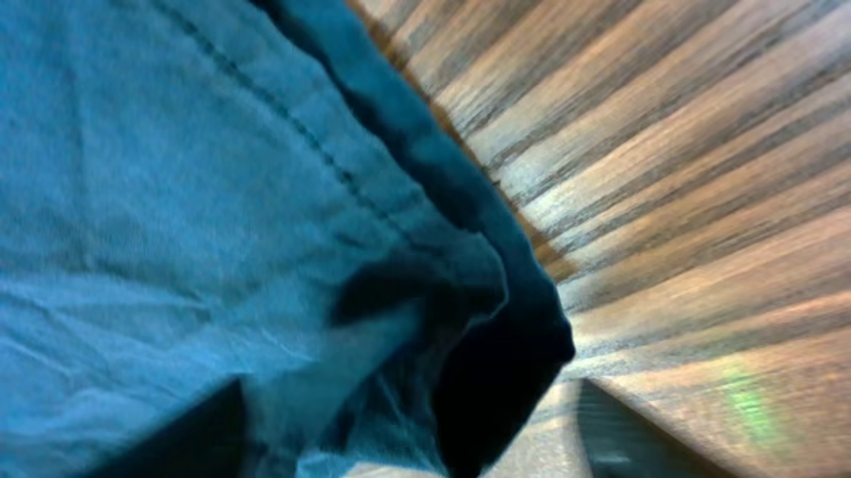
[INFO] the blue garment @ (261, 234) in-plane gripper correction: Left by 33 mm, then up by 35 mm.
[INFO] fingers to the blue garment forward along the approach axis: 8 mm.
